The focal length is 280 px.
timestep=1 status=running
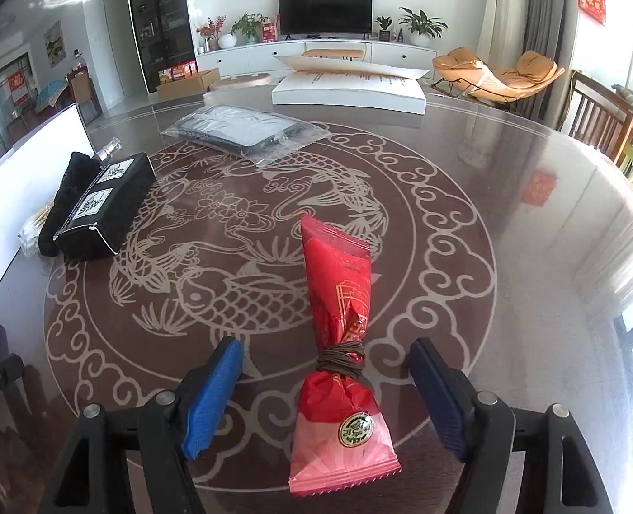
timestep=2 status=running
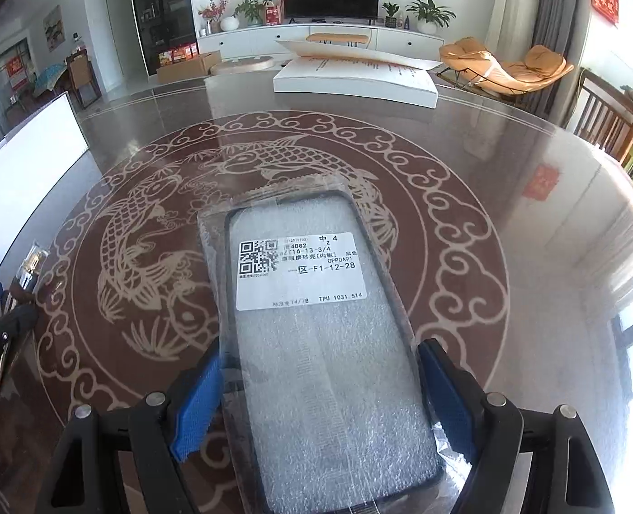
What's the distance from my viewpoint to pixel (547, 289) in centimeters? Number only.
13.3

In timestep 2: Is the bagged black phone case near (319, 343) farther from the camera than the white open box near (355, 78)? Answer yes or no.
no

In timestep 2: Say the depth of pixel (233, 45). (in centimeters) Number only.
212.3

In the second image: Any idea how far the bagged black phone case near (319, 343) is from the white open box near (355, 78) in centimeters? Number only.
30.8

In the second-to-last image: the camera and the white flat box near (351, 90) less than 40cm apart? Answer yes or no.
yes

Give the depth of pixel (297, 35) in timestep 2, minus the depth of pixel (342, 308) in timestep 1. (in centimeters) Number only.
187.1

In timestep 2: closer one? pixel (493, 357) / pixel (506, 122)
pixel (493, 357)

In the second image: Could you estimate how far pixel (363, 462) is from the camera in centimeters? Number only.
8.0

